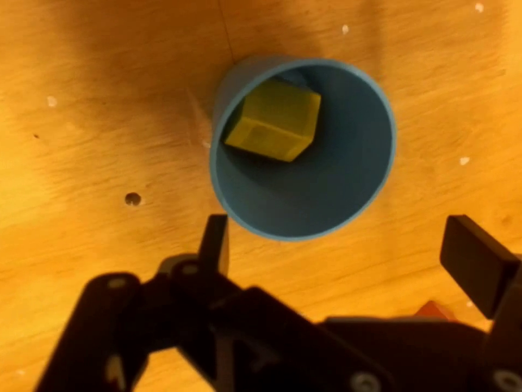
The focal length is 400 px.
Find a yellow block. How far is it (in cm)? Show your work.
Location: (275, 119)
Edge pixels: (264, 156), (285, 82)
Span in pixels = √((285 - 264)² + (156 - 82)²) = 77 px
Physical span ≈ 3.8 cm
Depth = focal length · physical span / span in pixels = 400 · 3.8 / 77 = 19.7 cm
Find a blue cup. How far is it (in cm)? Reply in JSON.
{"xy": [358, 169], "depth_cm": 18.6}
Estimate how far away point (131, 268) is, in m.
0.26
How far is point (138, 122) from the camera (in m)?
0.22
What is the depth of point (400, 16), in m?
0.23
